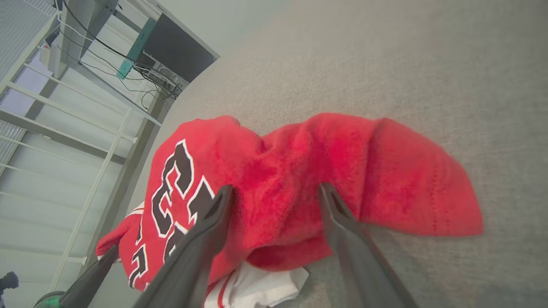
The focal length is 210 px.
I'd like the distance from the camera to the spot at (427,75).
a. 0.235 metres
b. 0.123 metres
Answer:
b. 0.123 metres
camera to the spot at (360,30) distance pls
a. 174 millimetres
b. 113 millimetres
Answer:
a. 174 millimetres
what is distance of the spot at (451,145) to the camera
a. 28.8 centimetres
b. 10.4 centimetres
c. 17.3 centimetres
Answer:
b. 10.4 centimetres
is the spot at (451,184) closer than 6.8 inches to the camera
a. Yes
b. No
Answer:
a. Yes
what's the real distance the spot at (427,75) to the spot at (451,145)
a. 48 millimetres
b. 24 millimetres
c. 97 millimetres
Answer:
a. 48 millimetres
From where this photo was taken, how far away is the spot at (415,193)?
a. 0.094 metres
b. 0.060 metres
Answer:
a. 0.094 metres
